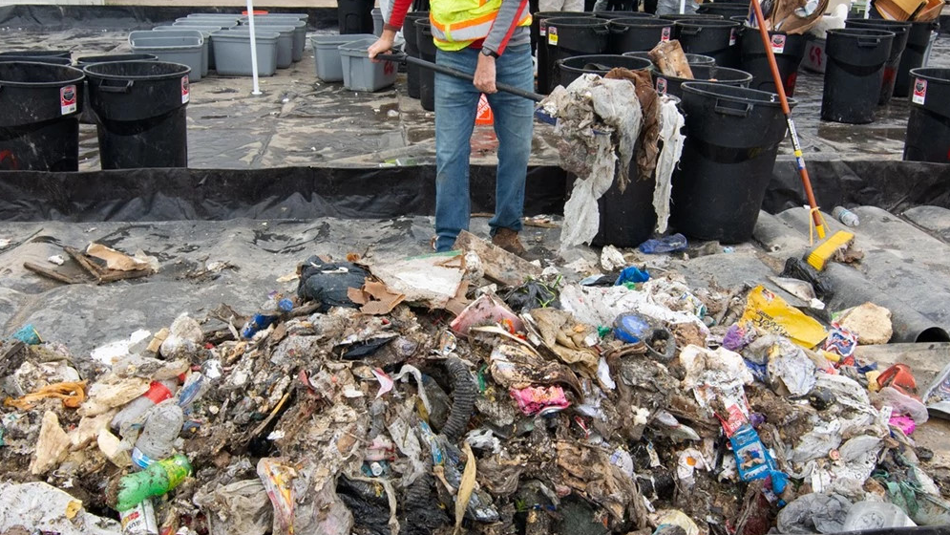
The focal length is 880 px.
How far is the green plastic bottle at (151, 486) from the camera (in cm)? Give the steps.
Endpoints: (110, 502), (190, 465)
Physical size ≈ 26.5 cm
Size in the image = √((190 - 110)² + (502 - 465)²) = 88 px
Depth = focal length · physical size / size in the image = 880 · 26.5 / 88 = 265.0 cm
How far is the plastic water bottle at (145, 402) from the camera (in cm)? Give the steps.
Endpoints: (115, 430), (171, 381)
Physical size ≈ 24.5 cm
Size in the image = √((171 - 115)² + (430 - 381)²) = 74 px
Depth = focal length · physical size / size in the image = 880 · 24.5 / 74 = 291.4 cm
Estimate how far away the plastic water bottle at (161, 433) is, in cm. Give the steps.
Endpoints: (169, 399), (144, 467)
Physical size ≈ 22.8 cm
Size in the image = √((169 - 144)² + (467 - 399)²) = 72 px
Depth = focal length · physical size / size in the image = 880 · 22.8 / 72 = 278.7 cm
